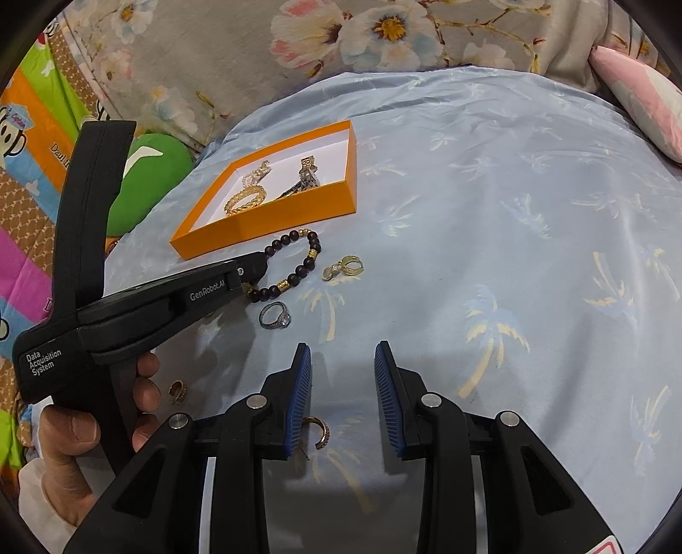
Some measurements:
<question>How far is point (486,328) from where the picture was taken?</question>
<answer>Estimated at 4.6 inches.</answer>
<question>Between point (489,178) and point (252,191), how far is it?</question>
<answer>approx 11.0 inches</answer>
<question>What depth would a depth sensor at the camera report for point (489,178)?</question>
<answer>Roughly 7.5 inches.</answer>
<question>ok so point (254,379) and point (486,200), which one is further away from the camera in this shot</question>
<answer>The farther one is point (486,200).</answer>
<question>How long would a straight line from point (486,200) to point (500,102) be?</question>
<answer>Somewhere around 11.7 inches.</answer>
